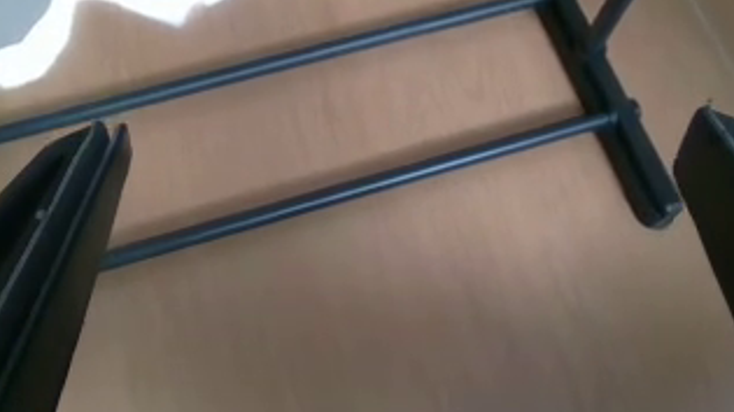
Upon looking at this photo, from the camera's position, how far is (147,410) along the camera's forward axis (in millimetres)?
698

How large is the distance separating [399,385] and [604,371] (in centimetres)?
19.7

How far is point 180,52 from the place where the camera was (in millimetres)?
841

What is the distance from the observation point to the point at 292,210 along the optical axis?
76.6cm

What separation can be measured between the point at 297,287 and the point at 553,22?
42.3 cm

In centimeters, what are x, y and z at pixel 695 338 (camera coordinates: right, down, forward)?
(32.0, 12.9, 75.6)

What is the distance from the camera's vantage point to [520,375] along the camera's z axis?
733 millimetres

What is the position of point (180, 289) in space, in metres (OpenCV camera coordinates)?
(-0.182, 0.081, 0.742)

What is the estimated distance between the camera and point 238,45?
2.789ft

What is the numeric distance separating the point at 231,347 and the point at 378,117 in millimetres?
288

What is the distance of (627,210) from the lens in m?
0.804

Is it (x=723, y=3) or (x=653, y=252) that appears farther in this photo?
(x=723, y=3)

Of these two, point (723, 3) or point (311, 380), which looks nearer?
point (311, 380)

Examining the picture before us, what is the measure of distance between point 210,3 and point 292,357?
0.418 metres

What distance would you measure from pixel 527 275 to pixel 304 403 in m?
0.253

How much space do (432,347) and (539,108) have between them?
0.293m

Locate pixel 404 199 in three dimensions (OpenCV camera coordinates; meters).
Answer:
(0.038, -0.008, 0.793)

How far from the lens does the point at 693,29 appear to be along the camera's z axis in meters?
0.899

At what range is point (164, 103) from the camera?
32.14 inches

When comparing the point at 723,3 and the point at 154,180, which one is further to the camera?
the point at 723,3

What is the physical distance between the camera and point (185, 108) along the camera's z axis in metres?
0.817
